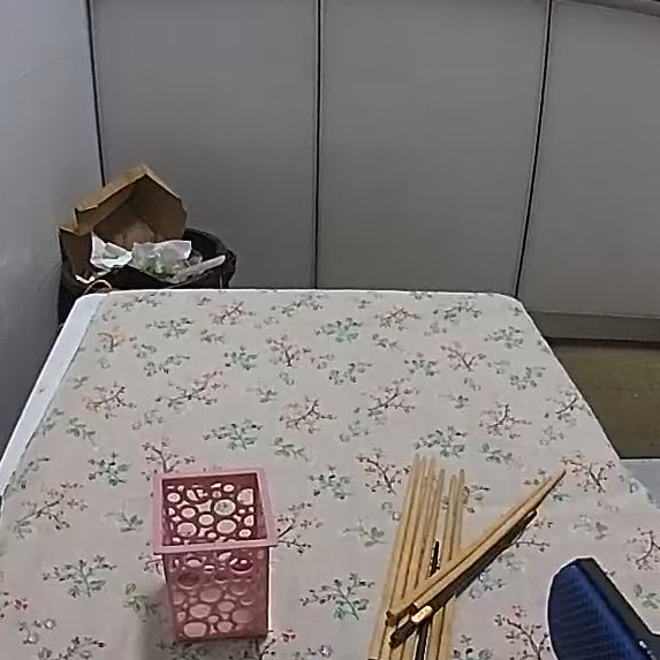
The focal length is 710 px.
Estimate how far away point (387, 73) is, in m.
1.14
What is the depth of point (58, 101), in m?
1.02
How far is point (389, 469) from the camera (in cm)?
64.7
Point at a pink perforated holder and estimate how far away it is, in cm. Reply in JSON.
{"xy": [210, 547], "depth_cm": 43.1}
